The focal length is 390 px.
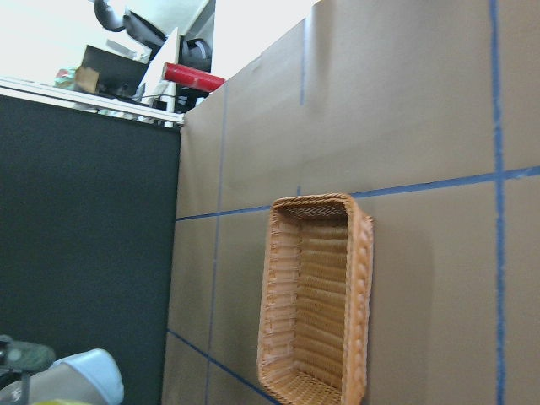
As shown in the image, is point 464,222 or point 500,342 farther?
point 464,222

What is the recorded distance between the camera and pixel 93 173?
135.4 centimetres

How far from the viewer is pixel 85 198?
52.60 inches

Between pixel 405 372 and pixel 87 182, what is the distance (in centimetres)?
118.9

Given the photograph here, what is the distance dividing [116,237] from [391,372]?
1.101 m

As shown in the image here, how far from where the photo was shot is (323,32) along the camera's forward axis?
769mm

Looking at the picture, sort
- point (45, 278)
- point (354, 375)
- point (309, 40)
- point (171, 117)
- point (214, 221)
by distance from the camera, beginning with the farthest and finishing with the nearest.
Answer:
1. point (171, 117)
2. point (45, 278)
3. point (214, 221)
4. point (309, 40)
5. point (354, 375)

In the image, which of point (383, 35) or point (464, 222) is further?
point (383, 35)

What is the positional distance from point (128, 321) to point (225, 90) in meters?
0.863

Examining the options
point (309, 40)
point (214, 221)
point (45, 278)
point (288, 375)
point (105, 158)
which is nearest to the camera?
point (288, 375)

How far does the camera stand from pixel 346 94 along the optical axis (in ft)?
2.274

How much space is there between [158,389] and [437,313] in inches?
48.13

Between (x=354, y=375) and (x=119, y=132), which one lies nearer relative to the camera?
(x=354, y=375)

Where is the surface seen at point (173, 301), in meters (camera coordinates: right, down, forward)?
(-0.351, 0.361, 1.402)

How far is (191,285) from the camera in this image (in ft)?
4.129

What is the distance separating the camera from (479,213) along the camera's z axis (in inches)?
18.20

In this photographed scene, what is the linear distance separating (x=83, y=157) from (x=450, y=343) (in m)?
1.267

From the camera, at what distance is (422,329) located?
51.4 cm

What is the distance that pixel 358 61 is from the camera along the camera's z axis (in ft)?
2.214

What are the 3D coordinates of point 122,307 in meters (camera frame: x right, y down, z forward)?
(-0.520, 0.373, 1.369)

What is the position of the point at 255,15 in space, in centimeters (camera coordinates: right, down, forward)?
(-5.1, -60.2, 126.4)

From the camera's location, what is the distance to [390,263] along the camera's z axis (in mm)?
571

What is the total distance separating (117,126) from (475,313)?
4.266 ft
